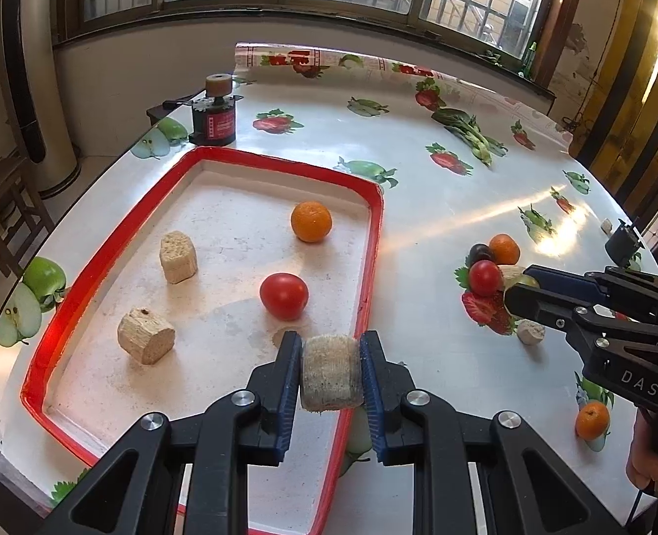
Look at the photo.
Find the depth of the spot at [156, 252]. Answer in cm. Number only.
23.2
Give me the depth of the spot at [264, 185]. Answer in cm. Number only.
30.8
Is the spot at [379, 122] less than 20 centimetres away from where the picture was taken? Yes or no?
No.
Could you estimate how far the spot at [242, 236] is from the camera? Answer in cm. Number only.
25.7
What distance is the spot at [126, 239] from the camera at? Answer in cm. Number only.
21.6
